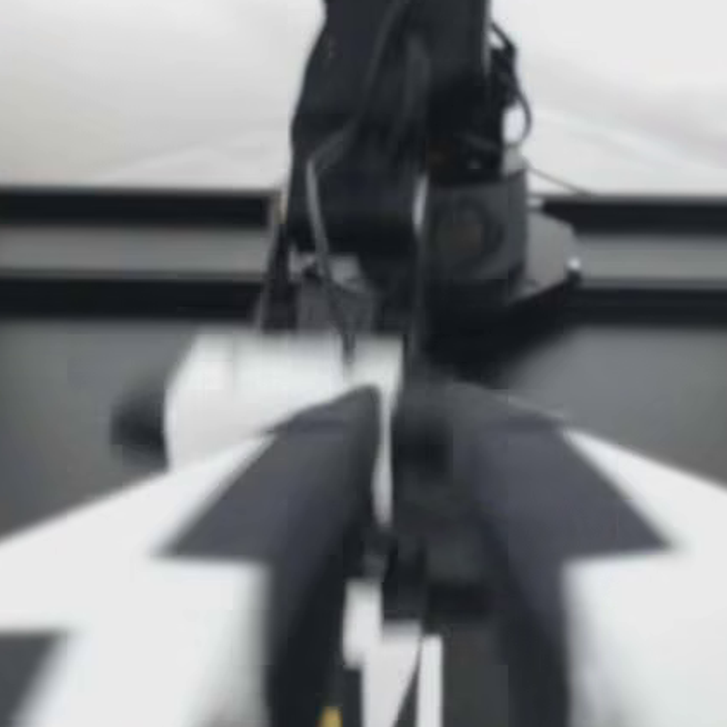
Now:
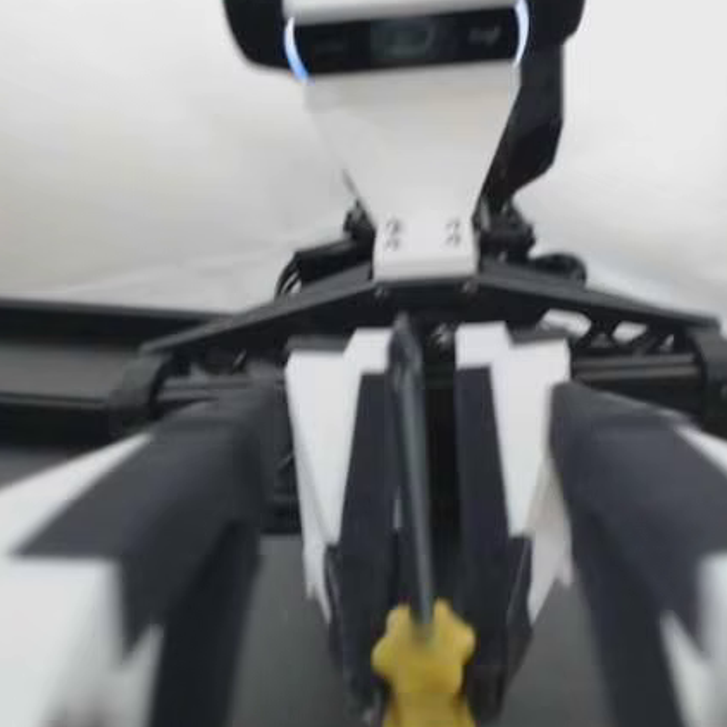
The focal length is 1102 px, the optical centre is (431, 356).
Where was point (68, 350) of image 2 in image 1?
[114, 230]
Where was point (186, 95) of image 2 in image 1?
out of view
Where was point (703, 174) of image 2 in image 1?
[705, 30]
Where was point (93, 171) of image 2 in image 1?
[123, 59]
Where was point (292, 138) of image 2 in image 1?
[308, 17]
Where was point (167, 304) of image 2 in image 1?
[201, 183]
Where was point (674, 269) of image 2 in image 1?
[680, 125]
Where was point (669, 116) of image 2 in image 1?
out of view
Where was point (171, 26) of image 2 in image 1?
out of view
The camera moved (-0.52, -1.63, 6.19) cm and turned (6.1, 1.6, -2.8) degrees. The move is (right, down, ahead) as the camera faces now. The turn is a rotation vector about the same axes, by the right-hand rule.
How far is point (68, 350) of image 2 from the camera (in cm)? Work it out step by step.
Match in image 1: (114, 230)
Lens distortion: small
With the camera's turn undone = (114, 230) rotated by (-6.1, -1.6, 2.8) degrees = (87, 331)
Shift in x = 87 − 68 = 19 px
Pixels from centre = 87 − 431 = -344 px
Depth = (focal length × move right − pixels from centre × move ahead) / shift = (1102 × (-0.52) − (-344) × 6.19) / 19 = (-573.04 − (-2129.36)) / 19 = 1556.32 / 19 = 81.9 cm
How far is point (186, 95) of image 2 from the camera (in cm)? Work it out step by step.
Match in image 1: out of view, so can't triangulate
Estimated depth ≈ 88.8 cm
